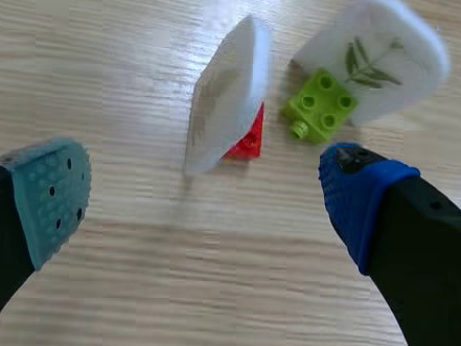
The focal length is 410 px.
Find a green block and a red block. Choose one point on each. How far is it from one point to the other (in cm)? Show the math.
Green block: pixel (318, 110), depth ≈ 24.4 cm
Red block: pixel (249, 147), depth ≈ 23.3 cm
Offset across the image ≈ 4.7 cm
Depth offset = 24.4 − 23.3 = 1.1 cm
Straight-line distance = √(offset across the image² + depth offset²) = √(4.7² + 1.1²) = 4.8 cm
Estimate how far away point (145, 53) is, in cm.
24.6
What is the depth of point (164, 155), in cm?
23.8
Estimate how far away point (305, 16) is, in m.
0.279
